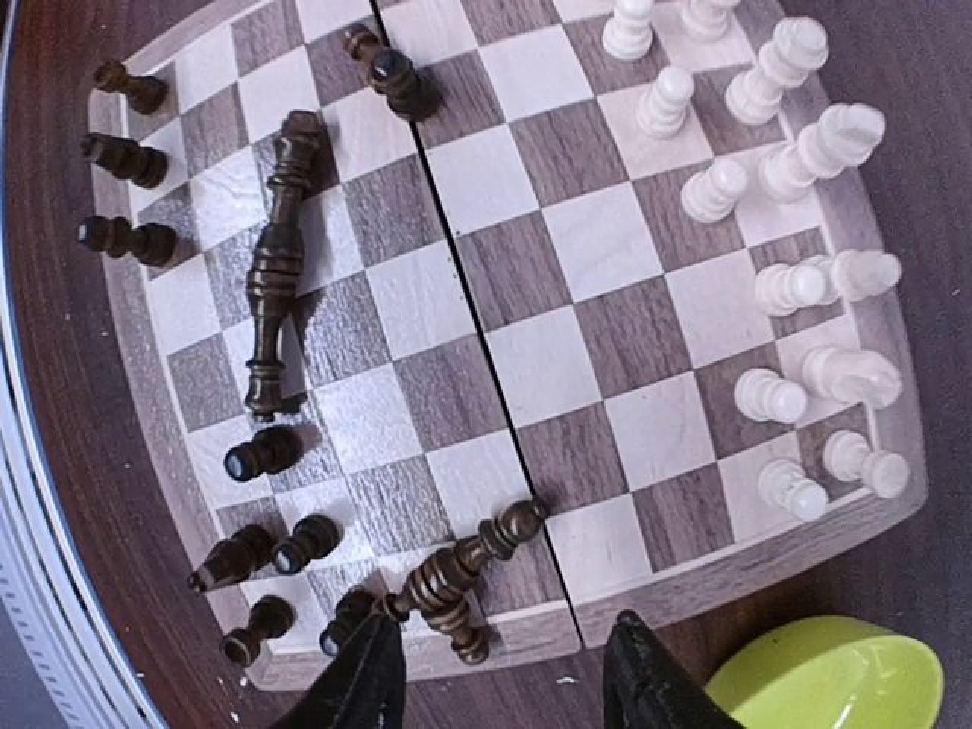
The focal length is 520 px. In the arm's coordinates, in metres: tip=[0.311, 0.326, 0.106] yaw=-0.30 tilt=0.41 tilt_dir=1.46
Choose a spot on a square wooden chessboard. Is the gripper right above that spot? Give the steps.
Square wooden chessboard: pixel (518, 322)
Where the gripper would land: (516, 544)
Error right in the image: about 0.002 m
Error up in the image: about 0.065 m
Image right, in the arm's axes = (cos(yaw), sin(yaw)) = (cos(-0.30), sin(-0.30)) = (0.955, -0.296)
Image up, in the arm's axes = (-sin(yaw), cos(yaw)) = (0.296, 0.955)
Move = error right * image right + error up * image up = 0.002 * (0.955, -0.296) + 0.065 * (0.296, 0.955) = (0.021, 0.061) m
Target = tip + move = (0.311, 0.326) + (0.021, 0.061) = (0.332, 0.387) m
Distance to move = sqrt(0.021^2 + 0.061^2) = 0.065 m
Lined up (within 0.02 m)? 0.065 >= 0.02, so no
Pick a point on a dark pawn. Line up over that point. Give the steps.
Dark pawn: pixel (271, 615)
Where the gripper would land: (516, 544)
Error right in the image: about -0.091 m
Error up in the image: about -0.039 m
Image right, in the arm's axes = (cos(yaw), sin(yaw)) = (cos(-0.30), sin(-0.30)) = (0.955, -0.296)
Image up, in the arm's axes = (-sin(yaw), cos(yaw)) = (0.296, 0.955)
Move = error right * image right + error up * image up = -0.091 * (0.955, -0.296) + (-0.039) * (0.296, 0.955) = (-0.098, -0.010) m
Target = tip + move = (0.311, 0.326) + (-0.098, -0.010) = (0.213, 0.316) m
Distance to move = sqrt((-0.098)^2 + (-0.010)^2) = 0.099 m
Lined up to begin with (within 0.02 m)? 0.099 >= 0.02, so no
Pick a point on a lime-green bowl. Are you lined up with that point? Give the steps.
Lime-green bowl: pixel (831, 672)
Where the gripper would land: (516, 544)
Error right in the image: about 0.137 m
Error up in the image: about -0.085 m
Image right, in the arm's axes = (cos(yaw), sin(yaw)) = (cos(-0.30), sin(-0.30)) = (0.955, -0.296)
Image up, in the arm's axes = (-sin(yaw), cos(yaw)) = (0.296, 0.955)
Move = error right * image right + error up * image up = 0.137 * (0.955, -0.296) + (-0.085) * (0.296, 0.955) = (0.106, -0.122) m
Target = tip + move = (0.311, 0.326) + (0.106, -0.122) = (0.417, 0.204) m
Distance to move = sqrt(0.106^2 + (-0.122)^2) = 0.162 m
Lined up (within 0.02 m)? 0.162 >= 0.02, so no
